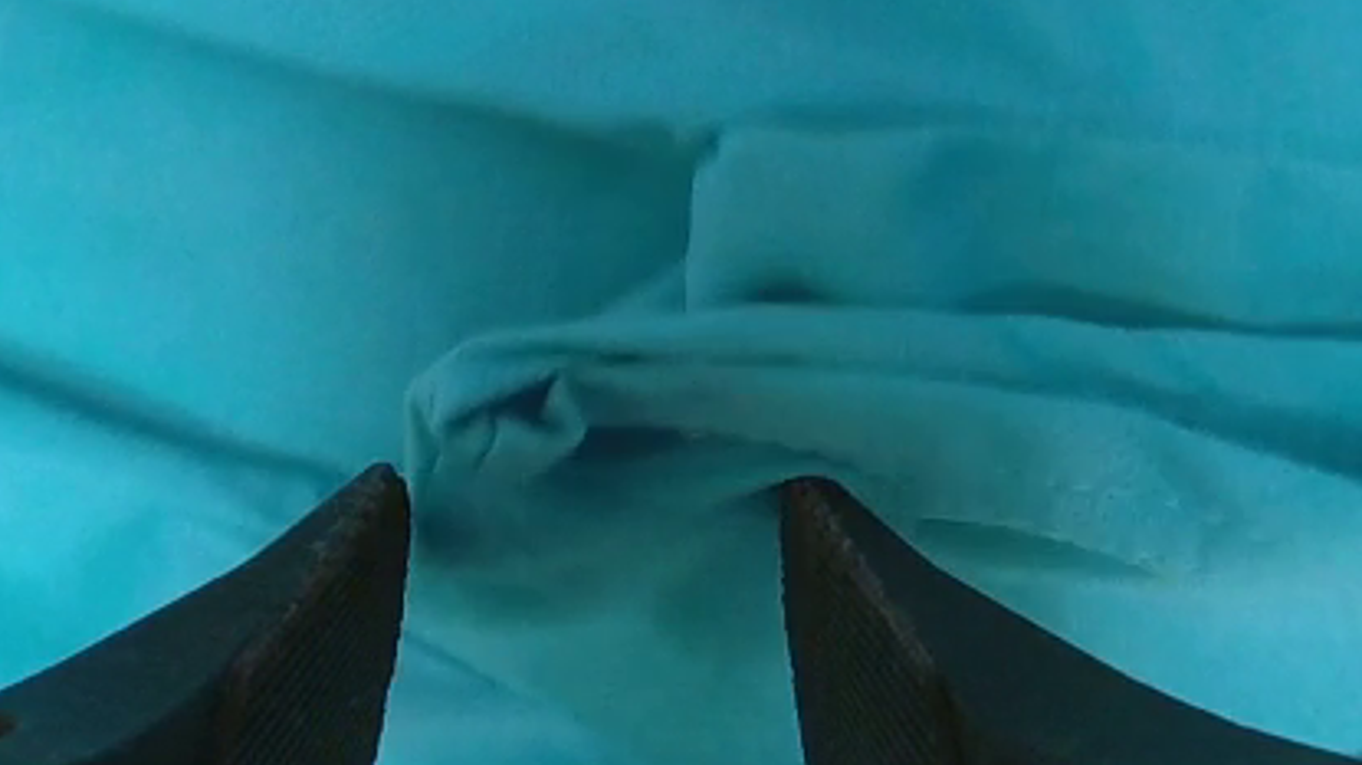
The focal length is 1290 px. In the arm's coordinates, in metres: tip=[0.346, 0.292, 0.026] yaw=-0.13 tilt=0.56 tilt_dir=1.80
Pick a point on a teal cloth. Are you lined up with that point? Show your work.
Teal cloth: at (595, 27)
Spot straight below the gripper: (593, 487)
Gap right in the picture ≈ 0.000 m
Gap up in the picture ≈ 0.052 m
Picture right, in the arm's axes = (cos(yaw), sin(yaw)) = (cos(-0.13), sin(-0.13)) = (0.992, -0.130)
Picture up, in the arm's axes = (-sin(yaw), cos(yaw)) = (0.130, 0.992)
Move = gap right × picture right + gap up × picture up = 0.000 × (0.992, -0.130) + 0.052 × (0.130, 0.992) = (0.007, 0.052) m
Target = tip + move = (0.346, 0.292) + (0.007, 0.052) = (0.353, 0.344) m
Length of the move = √(0.007² + 0.052²) = 0.052 m
Lined up (within 0.02 m)? 0.052 ≥ 0.02, so no
